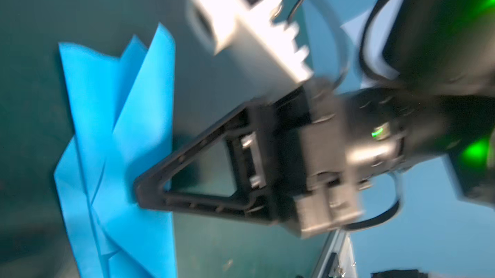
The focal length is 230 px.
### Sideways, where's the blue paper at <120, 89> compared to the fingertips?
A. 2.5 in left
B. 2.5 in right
A. 2.5 in left

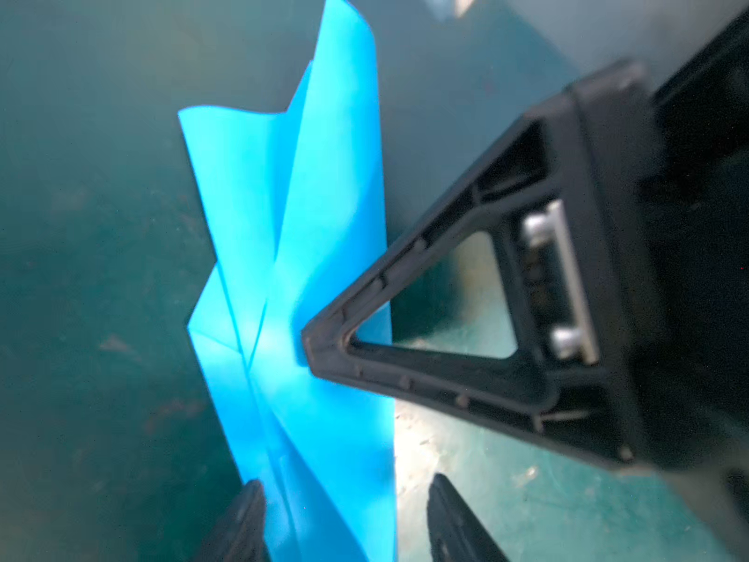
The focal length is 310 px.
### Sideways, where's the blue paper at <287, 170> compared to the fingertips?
0.7 in left

